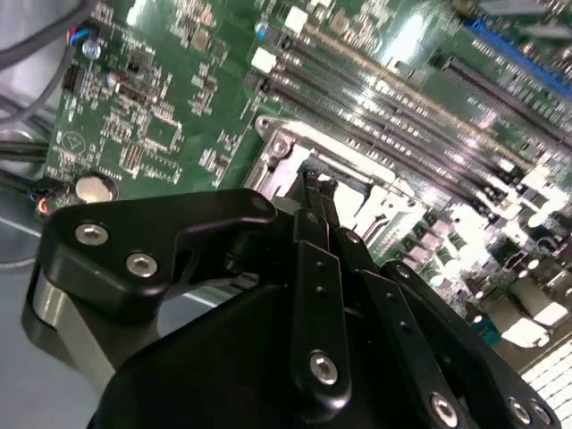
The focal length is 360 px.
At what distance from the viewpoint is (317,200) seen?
0.145 meters

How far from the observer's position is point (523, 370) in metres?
0.219

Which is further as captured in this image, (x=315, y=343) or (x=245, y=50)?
(x=245, y=50)

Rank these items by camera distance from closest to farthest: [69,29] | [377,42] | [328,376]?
[328,376]
[69,29]
[377,42]

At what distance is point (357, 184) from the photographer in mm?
193

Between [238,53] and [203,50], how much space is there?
16mm

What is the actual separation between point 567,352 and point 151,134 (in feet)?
0.864

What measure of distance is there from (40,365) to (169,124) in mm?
126

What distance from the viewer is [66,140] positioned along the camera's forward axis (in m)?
0.186

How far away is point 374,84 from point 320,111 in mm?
28

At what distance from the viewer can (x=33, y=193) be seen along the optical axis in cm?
18.3

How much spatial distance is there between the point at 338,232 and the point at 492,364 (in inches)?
2.37

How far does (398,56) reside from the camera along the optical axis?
0.542ft

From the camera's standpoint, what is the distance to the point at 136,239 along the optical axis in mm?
77

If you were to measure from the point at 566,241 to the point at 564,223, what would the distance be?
0.62 inches

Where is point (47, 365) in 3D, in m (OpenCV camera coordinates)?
(-0.106, 0.069, 0.156)

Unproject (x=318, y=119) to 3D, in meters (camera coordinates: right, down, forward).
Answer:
(0.017, -0.047, 0.179)

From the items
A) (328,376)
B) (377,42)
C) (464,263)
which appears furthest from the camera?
(464,263)

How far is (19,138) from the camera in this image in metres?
0.201

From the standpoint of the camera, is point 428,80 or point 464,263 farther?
point 464,263

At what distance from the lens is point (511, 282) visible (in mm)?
230

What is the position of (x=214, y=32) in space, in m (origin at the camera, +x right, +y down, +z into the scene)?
(-0.032, -0.082, 0.161)

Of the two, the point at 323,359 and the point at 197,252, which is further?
the point at 197,252
